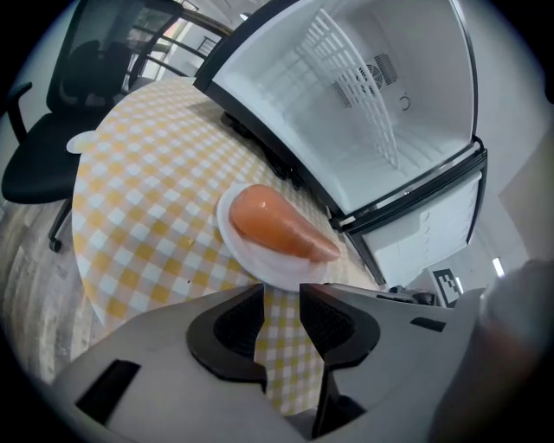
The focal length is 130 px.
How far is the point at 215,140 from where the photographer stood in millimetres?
154

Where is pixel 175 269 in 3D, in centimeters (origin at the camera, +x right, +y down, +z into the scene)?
(-6.9, 3.3, 7.0)

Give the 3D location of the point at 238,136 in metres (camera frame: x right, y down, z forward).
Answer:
(-0.072, -0.146, 0.202)

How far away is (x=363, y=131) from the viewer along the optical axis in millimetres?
320

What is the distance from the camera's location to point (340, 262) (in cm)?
27.1

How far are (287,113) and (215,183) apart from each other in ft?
1.013

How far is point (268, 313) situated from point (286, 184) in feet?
0.688

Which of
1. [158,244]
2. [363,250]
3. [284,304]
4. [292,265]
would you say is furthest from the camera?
[363,250]

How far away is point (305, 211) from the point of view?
10.01 inches

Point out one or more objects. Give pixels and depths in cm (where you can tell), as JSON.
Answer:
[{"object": "sausage", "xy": [277, 223]}, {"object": "plate", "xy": [260, 264], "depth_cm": 11.7}]

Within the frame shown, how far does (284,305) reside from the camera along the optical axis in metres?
0.118

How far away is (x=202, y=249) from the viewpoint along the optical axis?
0.297ft

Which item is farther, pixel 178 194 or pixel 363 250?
pixel 363 250

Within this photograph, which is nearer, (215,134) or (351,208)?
(215,134)

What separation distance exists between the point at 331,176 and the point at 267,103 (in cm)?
25.5

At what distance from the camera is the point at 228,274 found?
9.6 cm

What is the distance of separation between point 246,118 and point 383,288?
0.665 metres

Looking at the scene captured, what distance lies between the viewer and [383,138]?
22.4 cm
